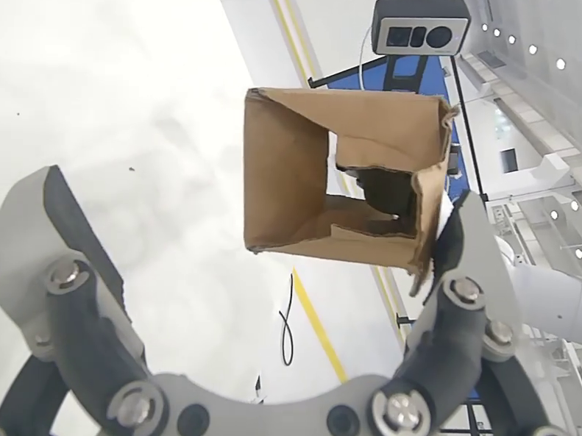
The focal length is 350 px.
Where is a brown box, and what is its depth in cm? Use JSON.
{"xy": [393, 140], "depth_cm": 14.5}
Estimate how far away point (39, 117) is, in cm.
26.9
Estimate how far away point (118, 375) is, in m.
0.064
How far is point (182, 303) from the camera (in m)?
0.368
